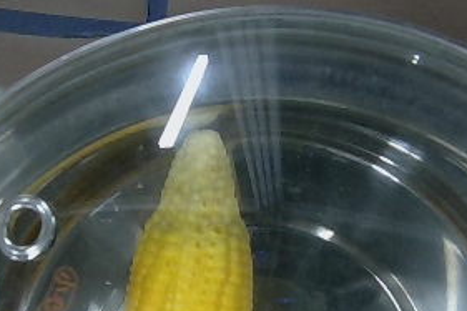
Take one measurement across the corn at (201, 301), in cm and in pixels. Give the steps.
Real size ≈ 4.1 cm
Edges: (127, 301), (251, 301)
Size in the image = 251 − 127 = 124 px
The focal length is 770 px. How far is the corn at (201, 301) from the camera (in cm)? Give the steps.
Depth = focal length × real size / size in the image = 770 × 4.1 / 124 = 25.5 cm
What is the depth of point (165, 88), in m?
0.221
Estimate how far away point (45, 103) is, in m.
0.212
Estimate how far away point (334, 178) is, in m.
0.273
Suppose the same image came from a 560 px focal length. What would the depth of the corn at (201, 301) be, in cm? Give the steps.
Depth = focal length × real size / size in the image = 560 × 4.1 / 124 = 18.5 cm
